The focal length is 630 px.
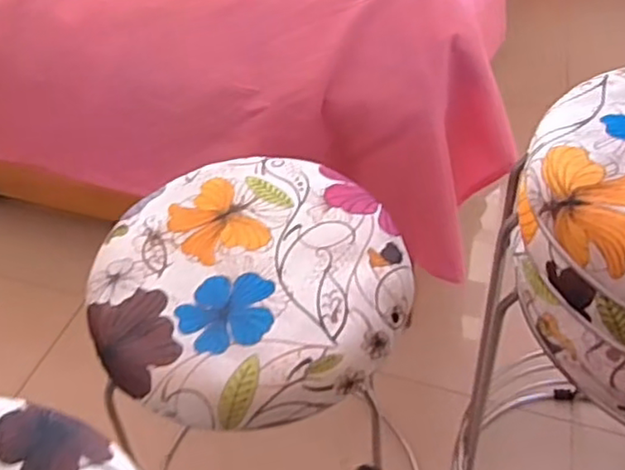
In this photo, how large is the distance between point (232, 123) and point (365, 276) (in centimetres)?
36.7

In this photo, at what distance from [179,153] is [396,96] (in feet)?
1.052

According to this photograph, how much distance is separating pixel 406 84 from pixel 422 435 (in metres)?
0.466

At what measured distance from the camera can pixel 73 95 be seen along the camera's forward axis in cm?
90.0

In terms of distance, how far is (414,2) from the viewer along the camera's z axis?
2.356 feet

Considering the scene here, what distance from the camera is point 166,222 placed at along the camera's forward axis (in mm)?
590

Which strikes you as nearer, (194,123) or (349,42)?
(349,42)

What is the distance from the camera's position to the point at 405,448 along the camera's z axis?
2.945 feet

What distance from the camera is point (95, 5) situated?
0.824 meters

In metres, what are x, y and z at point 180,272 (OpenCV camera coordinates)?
(-0.113, 0.029, 0.545)

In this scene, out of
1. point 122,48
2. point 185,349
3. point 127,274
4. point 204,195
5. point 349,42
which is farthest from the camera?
point 122,48

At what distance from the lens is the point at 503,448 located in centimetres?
93.3

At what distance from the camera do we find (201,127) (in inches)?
33.09

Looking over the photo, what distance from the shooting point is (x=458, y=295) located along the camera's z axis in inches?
38.83

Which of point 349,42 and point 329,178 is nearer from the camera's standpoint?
point 329,178

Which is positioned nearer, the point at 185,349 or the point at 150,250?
the point at 185,349

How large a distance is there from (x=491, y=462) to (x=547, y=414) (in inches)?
4.04

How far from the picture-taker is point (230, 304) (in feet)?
1.701

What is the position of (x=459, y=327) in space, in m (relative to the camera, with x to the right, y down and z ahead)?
(0.215, 0.130, 0.990)

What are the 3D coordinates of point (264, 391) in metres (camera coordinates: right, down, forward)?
(-0.036, 0.109, 0.479)

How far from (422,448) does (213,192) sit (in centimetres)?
48.1

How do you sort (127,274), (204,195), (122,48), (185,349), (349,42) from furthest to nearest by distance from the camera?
(122,48), (349,42), (204,195), (127,274), (185,349)

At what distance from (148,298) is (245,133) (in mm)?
350
